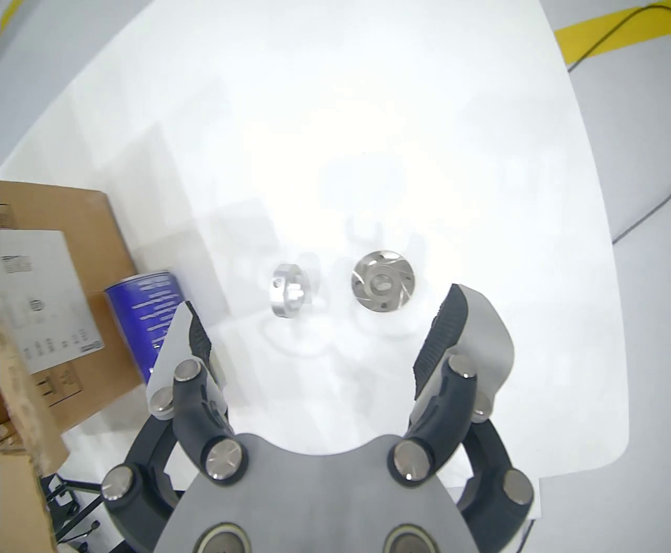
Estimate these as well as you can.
**Question:** Determine the physical width of the round metal flange at (383, 279). No need to be exact. Tell me briefly.
**Answer:** Side to side, the width of the round metal flange at (383, 279) is about 2 inches.

**Question:** How far back from the lens is the round metal flange at (383, 279)? No need to be exact. Tell me briefly.
**Answer:** In this image, the depth of the round metal flange at (383, 279) is roughly 9 inches.

